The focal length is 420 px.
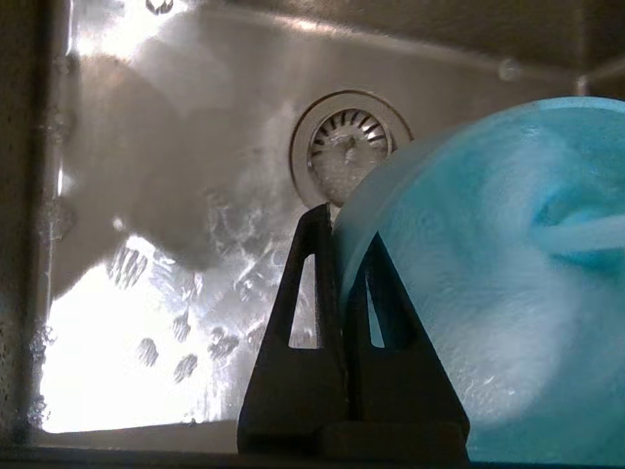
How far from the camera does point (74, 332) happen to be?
0.298m

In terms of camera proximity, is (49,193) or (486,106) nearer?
(49,193)

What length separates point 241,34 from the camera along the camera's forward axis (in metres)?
0.329

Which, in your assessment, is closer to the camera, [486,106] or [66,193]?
[66,193]

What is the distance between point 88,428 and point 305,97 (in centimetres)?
30.6

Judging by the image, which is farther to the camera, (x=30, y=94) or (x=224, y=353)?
(x=224, y=353)

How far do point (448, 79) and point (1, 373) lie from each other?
1.356 ft

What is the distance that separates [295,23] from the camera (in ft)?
1.114

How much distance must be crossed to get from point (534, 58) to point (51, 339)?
1.554 feet

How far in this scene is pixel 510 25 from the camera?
13.91 inches

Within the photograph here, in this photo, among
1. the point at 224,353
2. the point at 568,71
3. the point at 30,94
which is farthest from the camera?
the point at 568,71

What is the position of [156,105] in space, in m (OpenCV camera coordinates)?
(-0.117, -0.097, 0.312)

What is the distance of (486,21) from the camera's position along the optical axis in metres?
0.344

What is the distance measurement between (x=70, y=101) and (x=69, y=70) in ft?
0.071

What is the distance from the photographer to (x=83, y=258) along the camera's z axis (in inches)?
11.79

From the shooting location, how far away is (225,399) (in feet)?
1.085

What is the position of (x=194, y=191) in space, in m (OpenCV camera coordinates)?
(-0.092, -0.033, 0.325)

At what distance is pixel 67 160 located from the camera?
0.964 ft

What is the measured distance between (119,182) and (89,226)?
0.127 ft

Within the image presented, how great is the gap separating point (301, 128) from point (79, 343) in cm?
23.9

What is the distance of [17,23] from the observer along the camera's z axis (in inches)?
9.32

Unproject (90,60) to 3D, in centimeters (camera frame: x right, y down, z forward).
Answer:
(-15.9, -12.5, 29.4)

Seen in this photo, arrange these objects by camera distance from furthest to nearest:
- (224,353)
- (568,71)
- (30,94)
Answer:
(568,71)
(224,353)
(30,94)
